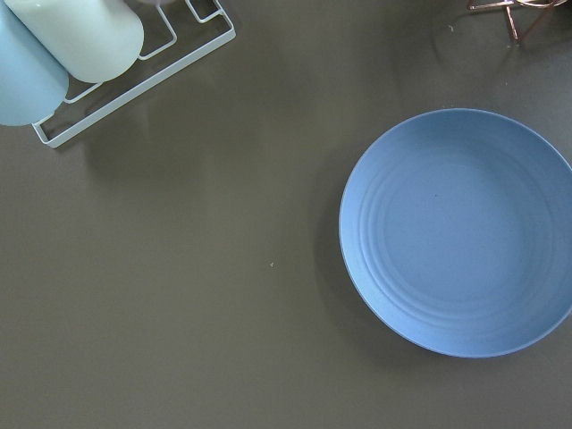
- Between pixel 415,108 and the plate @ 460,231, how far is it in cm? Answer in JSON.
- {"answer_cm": 13.2}
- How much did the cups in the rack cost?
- I can't tell what the cups cost from a photo.
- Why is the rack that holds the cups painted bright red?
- The rack isn't red; it's white.
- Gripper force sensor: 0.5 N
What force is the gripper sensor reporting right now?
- The gripper force sensor reads 0.5 N.
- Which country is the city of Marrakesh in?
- Morocco
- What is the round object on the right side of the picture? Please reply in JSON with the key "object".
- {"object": "plate"}
